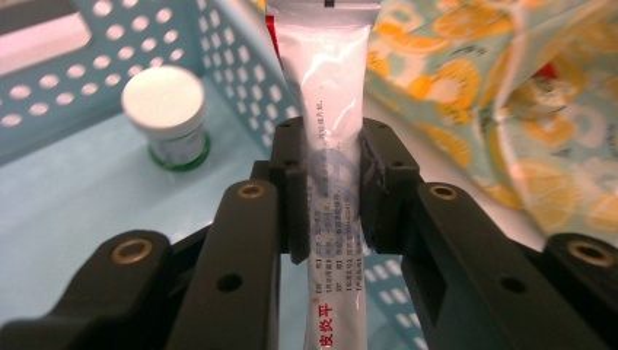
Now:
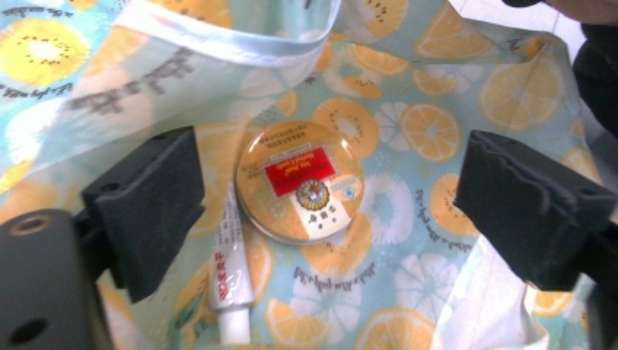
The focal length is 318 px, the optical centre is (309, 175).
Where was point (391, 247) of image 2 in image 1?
[583, 147]
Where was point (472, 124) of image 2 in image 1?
out of view
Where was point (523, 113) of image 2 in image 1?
out of view
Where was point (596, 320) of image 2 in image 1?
on the gripper
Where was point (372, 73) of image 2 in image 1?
[589, 47]
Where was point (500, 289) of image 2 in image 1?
out of view
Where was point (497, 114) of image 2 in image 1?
out of view
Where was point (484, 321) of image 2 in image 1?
out of view
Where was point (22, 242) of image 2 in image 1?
on the gripper
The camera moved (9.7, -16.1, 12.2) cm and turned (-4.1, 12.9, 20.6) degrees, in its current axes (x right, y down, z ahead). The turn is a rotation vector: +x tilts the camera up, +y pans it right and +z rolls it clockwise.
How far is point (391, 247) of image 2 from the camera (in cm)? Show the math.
Match in image 1: (583, 147)
Lens distortion: small
Without the rotation = (583, 147) rotated by (4.1, -12.9, -20.6) degrees = (455, 58)
Shift in y = 58 − 247 = -189 px
Pixels from centre = 58 − 175 = -117 px
Depth = (focal length × move down − pixels from centre × move ahead) ÷ shift = (318 × (-16.1) − (-117) × 12.2) ÷ (-189) = (-5119.8 − (-1427.4)) ÷ (-189) = -3692.4 ÷ (-189) = 19.5 cm
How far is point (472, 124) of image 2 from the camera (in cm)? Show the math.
Match in image 1: out of view, so can't triangulate
Estimated depth ≈ 23.7 cm
